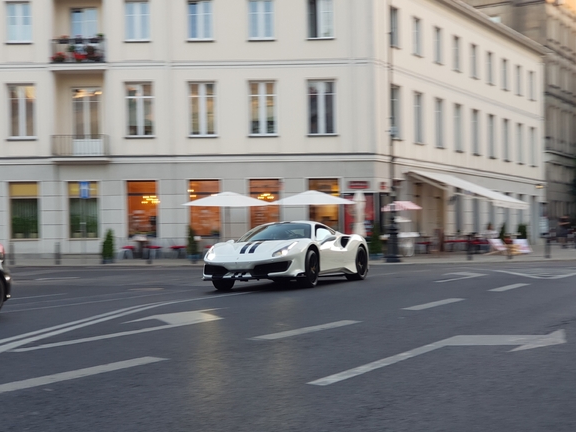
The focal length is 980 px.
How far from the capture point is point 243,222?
129 feet

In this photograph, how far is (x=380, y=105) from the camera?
40.1 meters

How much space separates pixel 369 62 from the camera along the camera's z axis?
130 ft

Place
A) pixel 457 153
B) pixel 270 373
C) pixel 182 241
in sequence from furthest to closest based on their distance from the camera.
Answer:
pixel 457 153 → pixel 182 241 → pixel 270 373

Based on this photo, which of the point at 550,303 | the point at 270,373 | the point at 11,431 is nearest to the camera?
the point at 11,431

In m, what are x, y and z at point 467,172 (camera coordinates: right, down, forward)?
(9.06, -2.20, 49.44)

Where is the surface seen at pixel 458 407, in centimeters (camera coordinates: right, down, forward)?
(114, 128, 656)

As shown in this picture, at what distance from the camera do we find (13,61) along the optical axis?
128 ft

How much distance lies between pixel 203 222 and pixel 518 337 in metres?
29.6

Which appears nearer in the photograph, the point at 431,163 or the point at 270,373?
the point at 270,373

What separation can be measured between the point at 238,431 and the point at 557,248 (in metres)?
45.8

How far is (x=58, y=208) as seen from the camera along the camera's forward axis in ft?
129

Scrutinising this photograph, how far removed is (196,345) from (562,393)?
13.1ft

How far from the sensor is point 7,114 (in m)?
39.3

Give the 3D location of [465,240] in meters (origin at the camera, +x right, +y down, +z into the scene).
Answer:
(7.63, 1.05, 42.12)

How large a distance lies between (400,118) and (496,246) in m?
7.27

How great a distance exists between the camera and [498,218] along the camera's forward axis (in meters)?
53.9

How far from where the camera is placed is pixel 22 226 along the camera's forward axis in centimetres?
3949

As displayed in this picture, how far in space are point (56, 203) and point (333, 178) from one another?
11.2 m

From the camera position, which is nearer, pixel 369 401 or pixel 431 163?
pixel 369 401

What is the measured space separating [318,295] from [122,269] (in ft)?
50.9

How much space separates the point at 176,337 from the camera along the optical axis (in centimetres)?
1052

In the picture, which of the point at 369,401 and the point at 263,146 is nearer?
the point at 369,401
